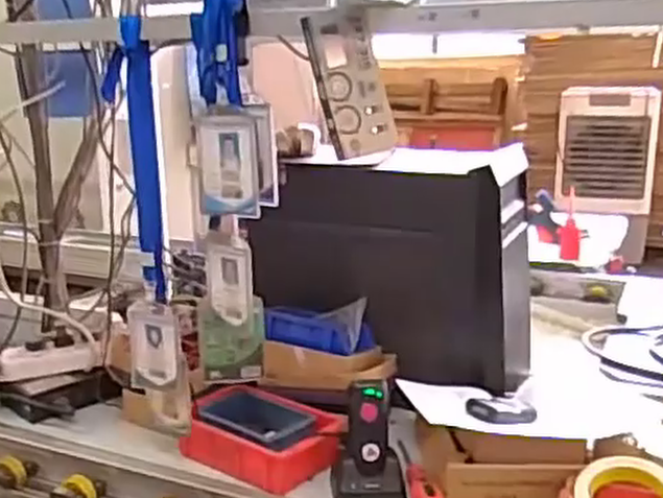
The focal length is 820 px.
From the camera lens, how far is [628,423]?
1095 millimetres

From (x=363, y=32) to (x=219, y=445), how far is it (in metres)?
0.546

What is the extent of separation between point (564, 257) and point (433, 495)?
132.7cm

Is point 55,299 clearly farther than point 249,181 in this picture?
Yes

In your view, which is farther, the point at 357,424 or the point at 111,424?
the point at 111,424

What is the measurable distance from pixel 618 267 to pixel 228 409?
1333 mm

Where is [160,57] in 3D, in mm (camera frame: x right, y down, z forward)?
(-317, -352, 1512)

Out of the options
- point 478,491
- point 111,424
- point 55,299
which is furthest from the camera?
point 55,299

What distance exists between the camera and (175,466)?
1.055 m

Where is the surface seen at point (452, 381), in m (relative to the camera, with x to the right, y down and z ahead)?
(0.175, 0.194, 1.196)

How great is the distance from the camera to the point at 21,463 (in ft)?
3.645

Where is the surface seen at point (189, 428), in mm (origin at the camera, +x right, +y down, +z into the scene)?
(-182, 230, 1029)

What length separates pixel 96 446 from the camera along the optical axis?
1.165 m

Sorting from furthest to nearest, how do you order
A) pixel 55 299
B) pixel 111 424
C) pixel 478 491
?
pixel 55 299, pixel 111 424, pixel 478 491

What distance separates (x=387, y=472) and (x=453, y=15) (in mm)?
527

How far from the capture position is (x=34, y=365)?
1238 mm

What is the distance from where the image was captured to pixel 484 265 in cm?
111.8

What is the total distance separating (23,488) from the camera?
43.25 inches

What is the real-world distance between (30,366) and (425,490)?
2.151ft

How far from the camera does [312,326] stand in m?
1.161

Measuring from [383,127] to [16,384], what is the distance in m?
0.700

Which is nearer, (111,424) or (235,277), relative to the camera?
(235,277)

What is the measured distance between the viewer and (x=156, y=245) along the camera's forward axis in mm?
981
